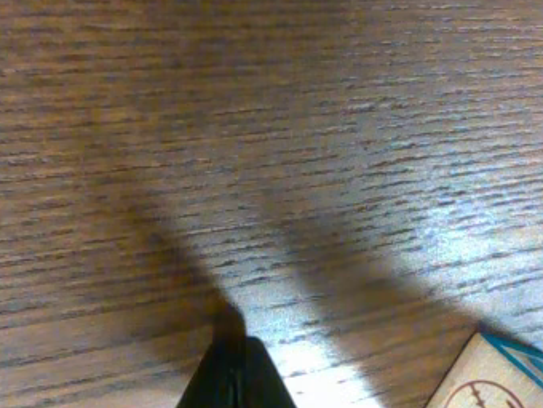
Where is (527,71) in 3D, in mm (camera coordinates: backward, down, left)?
(-99, -25, -48)

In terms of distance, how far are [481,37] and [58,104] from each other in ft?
0.237

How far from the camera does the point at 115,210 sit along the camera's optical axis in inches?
3.20

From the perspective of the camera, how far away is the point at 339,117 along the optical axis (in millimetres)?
89

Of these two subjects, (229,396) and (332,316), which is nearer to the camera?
(229,396)

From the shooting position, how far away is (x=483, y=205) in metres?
0.107

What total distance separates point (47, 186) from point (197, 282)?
3.0cm

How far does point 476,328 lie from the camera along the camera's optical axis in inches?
4.74

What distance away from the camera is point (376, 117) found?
91mm

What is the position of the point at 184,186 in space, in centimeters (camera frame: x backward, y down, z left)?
(-8.4, -0.3, 1.4)

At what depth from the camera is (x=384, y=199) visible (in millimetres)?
98

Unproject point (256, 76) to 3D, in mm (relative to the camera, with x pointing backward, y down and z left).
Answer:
(-81, -20, 2)

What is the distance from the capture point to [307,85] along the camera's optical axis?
0.277 feet

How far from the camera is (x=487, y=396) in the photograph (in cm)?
11.1

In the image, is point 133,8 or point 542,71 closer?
point 133,8

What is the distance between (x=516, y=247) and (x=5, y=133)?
0.336 feet

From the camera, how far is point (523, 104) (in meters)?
0.101

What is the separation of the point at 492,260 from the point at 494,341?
0.019 meters

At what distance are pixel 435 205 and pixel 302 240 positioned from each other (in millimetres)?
28
